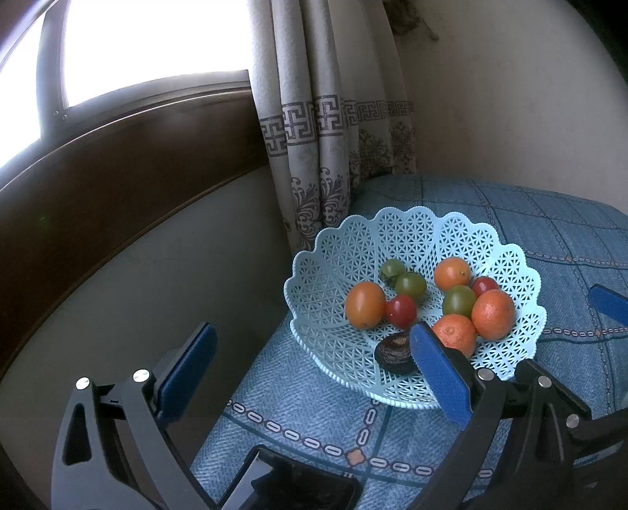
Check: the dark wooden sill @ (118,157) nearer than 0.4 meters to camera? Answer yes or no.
yes
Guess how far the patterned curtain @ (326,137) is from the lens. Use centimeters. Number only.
25.1
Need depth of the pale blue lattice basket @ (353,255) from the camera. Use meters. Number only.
0.253
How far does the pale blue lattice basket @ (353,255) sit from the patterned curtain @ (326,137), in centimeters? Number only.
13.7
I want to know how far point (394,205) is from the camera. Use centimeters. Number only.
37.0
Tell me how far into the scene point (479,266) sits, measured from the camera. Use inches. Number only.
7.9
